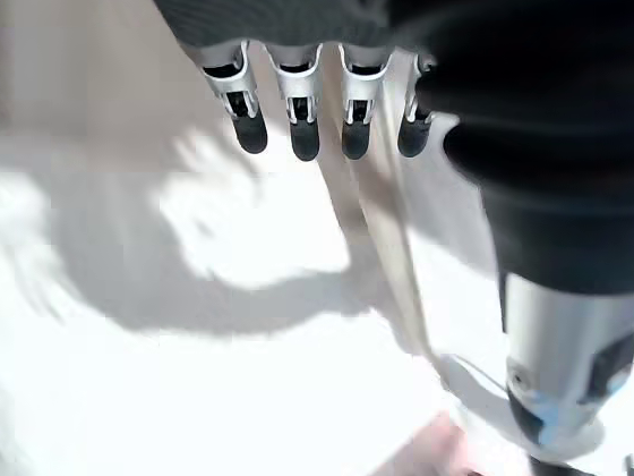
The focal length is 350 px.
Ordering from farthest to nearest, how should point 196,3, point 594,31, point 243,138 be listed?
point 243,138 > point 196,3 > point 594,31

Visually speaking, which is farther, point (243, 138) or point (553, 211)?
point (243, 138)

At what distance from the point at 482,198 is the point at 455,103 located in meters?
0.02

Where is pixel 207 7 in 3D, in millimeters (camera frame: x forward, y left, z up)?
(72, 22, 46)

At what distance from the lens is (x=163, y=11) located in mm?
77

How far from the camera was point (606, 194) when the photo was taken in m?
0.06

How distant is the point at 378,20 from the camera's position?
0.06 m

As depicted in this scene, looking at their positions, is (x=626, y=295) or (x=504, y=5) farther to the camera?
(x=626, y=295)

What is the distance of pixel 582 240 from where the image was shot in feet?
0.20

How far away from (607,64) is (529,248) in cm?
3.3

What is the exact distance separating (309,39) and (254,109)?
0.254 ft

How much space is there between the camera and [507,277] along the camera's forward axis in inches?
3.13

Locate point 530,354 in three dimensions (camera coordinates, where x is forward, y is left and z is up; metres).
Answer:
(0.087, -0.052, -0.029)

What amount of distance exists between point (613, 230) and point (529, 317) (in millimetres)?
28

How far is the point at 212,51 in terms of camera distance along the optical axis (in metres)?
0.11

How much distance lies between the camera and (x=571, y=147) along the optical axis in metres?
0.06

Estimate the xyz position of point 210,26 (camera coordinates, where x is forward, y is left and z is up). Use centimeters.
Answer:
(7.7, 2.3, 4.5)

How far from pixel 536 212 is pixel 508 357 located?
0.05 metres

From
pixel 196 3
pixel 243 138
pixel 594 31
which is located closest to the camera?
pixel 594 31

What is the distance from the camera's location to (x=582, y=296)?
71mm

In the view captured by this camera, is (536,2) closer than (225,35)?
Yes

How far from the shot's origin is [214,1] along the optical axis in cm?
7.1
